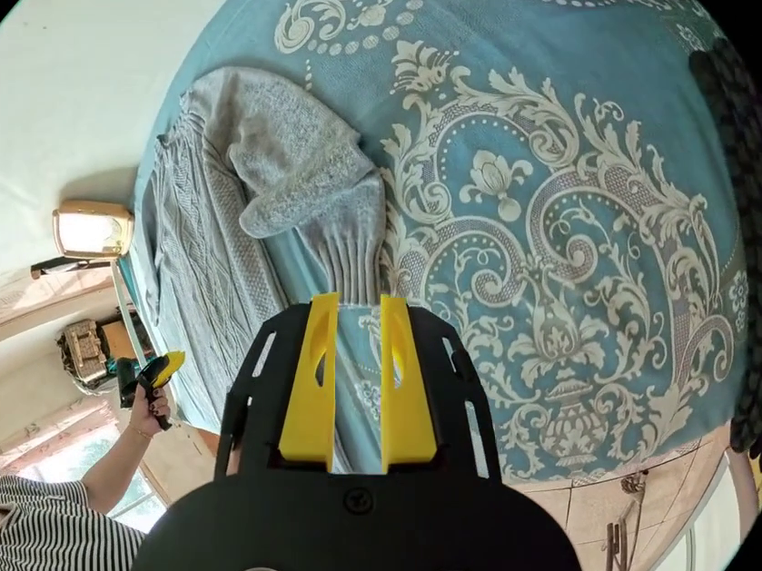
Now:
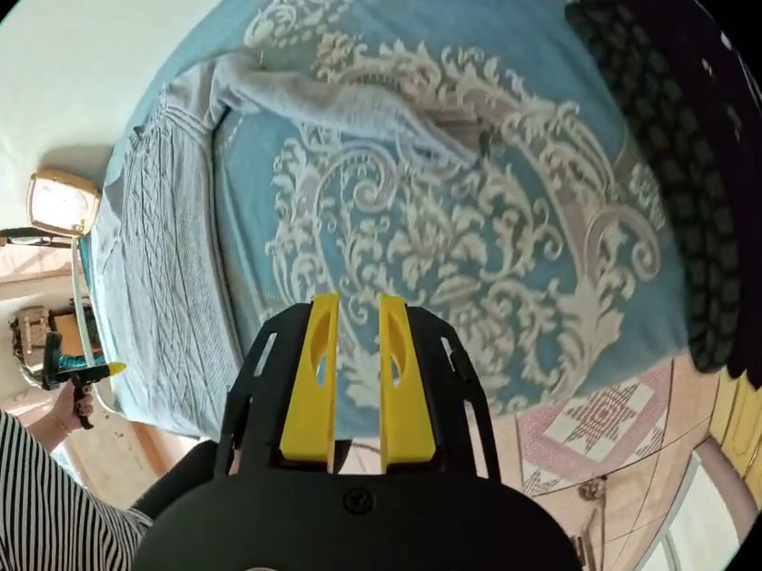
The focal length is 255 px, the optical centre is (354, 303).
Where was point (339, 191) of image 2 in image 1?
[453, 276]
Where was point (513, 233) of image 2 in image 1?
[631, 345]
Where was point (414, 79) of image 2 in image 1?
[546, 137]
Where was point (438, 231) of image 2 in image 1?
[563, 336]
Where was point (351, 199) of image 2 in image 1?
[468, 289]
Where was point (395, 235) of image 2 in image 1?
[519, 336]
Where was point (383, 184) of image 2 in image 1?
[509, 278]
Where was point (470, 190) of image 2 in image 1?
[602, 297]
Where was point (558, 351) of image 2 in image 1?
[639, 438]
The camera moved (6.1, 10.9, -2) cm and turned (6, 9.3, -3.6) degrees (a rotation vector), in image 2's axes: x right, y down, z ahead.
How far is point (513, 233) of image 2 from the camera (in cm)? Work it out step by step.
In image 1: (631, 345)
Lens distortion: too large to triangulate
Depth by eye: about 16.8 cm
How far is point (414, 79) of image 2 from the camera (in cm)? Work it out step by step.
In image 1: (546, 137)
Lens distortion: too large to triangulate
Depth by eye: about 17.4 cm
